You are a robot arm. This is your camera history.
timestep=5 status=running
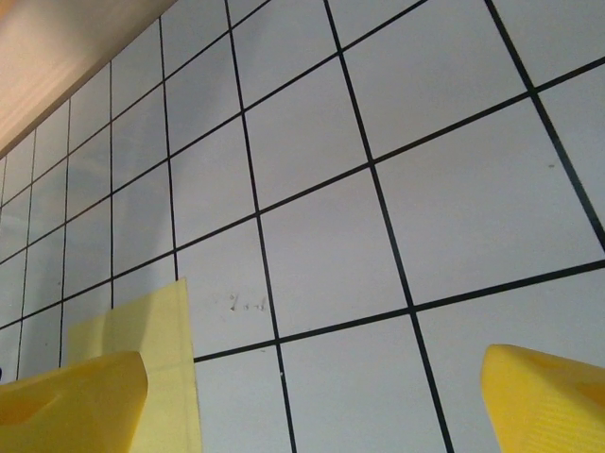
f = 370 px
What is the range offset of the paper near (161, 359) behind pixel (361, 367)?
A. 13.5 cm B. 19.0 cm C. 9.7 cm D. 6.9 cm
C
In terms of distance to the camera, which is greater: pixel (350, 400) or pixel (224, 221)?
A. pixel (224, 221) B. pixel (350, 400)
A
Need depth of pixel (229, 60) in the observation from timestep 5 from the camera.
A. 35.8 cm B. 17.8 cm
A
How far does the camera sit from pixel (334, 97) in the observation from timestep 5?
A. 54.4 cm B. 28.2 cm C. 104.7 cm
B
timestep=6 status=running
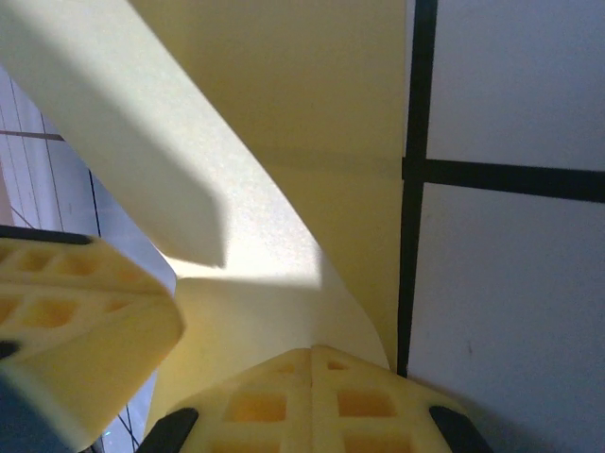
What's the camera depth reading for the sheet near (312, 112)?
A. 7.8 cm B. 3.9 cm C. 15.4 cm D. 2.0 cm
A
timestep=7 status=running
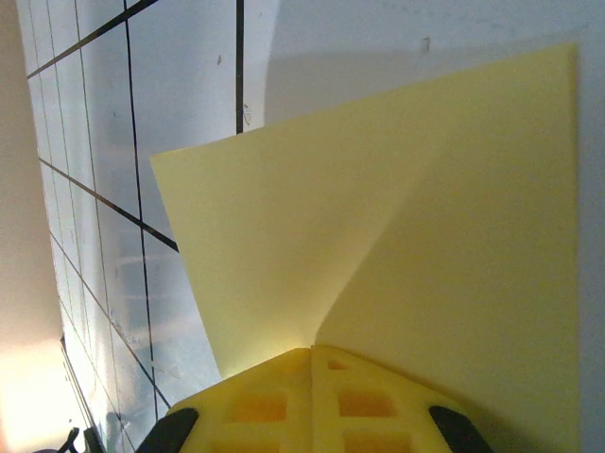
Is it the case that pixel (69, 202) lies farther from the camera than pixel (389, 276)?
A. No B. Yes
B
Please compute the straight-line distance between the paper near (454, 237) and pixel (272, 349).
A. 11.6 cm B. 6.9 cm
B
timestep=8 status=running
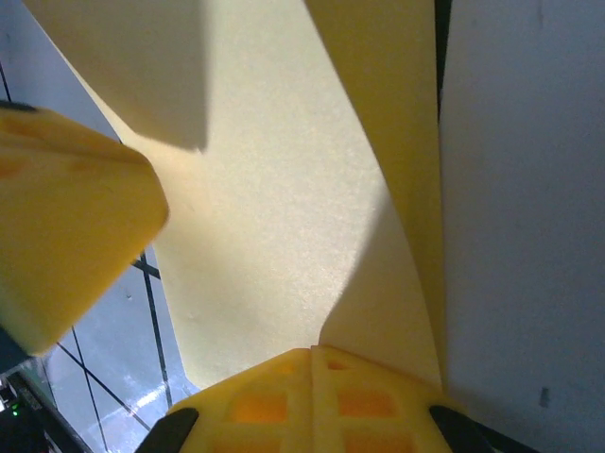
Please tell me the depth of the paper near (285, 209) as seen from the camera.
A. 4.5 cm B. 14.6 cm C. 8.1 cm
C
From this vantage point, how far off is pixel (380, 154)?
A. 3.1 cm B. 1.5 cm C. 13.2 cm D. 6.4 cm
D
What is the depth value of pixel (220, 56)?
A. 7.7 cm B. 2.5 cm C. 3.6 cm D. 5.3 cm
A
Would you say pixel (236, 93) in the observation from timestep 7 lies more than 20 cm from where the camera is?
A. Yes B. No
B
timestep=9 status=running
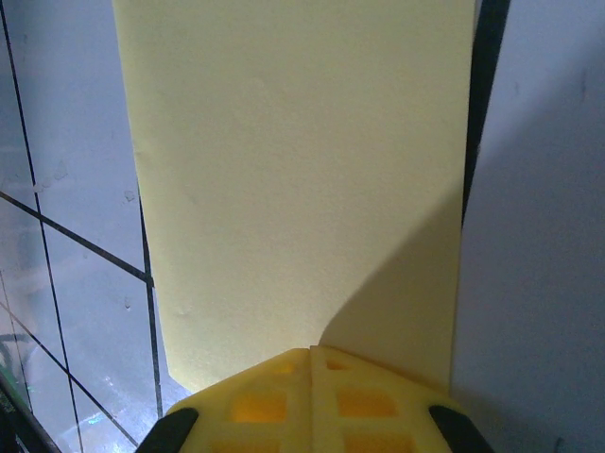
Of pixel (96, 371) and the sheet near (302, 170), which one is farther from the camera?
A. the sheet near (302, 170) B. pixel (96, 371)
B
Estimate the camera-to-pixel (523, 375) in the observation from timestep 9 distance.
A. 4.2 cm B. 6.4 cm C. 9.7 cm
B
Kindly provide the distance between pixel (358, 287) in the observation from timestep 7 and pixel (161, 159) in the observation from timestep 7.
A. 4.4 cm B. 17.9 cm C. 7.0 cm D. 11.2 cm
D
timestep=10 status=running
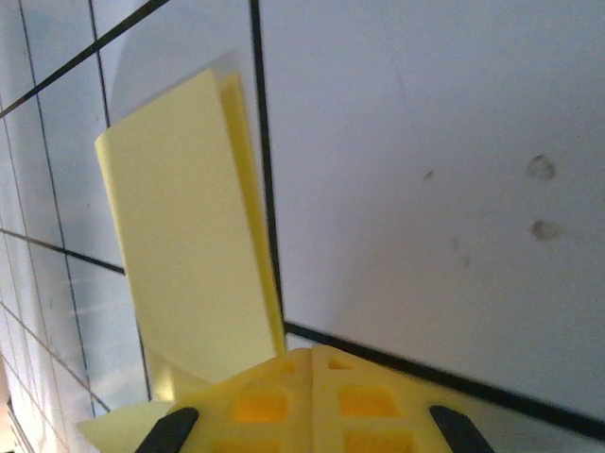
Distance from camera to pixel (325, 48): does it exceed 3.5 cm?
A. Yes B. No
A
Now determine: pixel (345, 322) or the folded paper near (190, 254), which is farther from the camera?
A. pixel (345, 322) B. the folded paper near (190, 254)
B
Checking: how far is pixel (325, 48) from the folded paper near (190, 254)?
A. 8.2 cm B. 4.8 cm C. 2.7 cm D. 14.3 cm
A
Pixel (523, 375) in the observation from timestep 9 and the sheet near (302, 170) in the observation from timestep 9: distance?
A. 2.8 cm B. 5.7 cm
B
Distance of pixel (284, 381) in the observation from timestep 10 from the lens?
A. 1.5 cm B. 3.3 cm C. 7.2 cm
C
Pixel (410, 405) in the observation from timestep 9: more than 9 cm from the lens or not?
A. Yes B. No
B
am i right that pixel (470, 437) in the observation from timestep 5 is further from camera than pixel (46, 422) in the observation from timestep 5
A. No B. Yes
B
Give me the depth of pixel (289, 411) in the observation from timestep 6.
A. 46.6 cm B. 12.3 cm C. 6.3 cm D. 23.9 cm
C
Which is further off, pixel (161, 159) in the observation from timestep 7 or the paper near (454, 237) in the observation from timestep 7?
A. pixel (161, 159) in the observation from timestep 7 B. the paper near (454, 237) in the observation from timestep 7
A
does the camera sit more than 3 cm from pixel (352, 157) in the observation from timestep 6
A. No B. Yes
B
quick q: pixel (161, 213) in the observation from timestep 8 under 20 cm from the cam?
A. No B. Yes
B
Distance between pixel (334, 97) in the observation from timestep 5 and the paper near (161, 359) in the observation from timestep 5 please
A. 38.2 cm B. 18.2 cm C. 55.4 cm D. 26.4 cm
D
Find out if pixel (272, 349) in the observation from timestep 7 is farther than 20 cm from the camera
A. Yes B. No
B
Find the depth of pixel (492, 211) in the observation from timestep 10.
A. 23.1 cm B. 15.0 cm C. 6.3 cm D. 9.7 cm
C
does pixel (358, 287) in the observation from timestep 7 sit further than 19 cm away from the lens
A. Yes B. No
B
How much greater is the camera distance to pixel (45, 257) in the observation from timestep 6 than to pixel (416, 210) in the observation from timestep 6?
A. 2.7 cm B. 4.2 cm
B
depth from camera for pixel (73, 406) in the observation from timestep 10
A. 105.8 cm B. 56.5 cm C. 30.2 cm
C
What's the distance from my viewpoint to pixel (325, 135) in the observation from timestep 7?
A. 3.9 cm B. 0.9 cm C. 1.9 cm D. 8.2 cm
D
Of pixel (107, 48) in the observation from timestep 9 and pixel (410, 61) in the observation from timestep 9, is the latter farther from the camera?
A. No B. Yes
A
